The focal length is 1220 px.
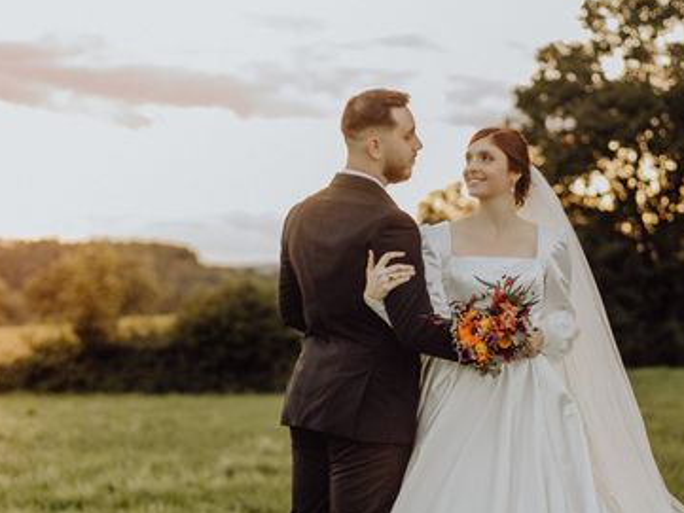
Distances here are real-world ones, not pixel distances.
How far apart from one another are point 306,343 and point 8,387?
27023 mm

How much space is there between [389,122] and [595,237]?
31960 millimetres

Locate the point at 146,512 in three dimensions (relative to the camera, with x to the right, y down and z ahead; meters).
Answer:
(-1.83, 2.40, 11.43)

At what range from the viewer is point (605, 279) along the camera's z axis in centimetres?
3624

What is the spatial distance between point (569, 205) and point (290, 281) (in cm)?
3165

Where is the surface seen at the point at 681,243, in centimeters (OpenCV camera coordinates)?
(1040, -42, 3687)

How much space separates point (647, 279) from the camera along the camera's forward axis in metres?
37.0

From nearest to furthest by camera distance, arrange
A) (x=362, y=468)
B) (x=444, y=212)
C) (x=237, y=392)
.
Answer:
(x=362, y=468) < (x=237, y=392) < (x=444, y=212)

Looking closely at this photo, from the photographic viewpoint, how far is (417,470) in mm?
5905

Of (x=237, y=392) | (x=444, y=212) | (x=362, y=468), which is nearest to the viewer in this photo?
(x=362, y=468)

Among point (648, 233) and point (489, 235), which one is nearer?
point (489, 235)

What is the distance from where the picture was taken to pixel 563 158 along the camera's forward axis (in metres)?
36.1

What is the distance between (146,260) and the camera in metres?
36.8

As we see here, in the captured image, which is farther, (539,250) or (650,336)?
(650,336)

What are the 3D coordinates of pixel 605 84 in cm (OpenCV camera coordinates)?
(800, -523, 3681)

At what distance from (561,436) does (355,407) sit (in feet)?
3.47

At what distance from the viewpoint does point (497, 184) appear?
6.13 m

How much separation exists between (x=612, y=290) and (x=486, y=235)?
31.4 meters

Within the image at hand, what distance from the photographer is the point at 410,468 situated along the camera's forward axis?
5.93m

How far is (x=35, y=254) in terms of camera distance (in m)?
36.2

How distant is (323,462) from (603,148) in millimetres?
31440

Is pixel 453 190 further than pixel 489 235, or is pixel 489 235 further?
pixel 453 190

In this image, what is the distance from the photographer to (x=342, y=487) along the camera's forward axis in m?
5.83
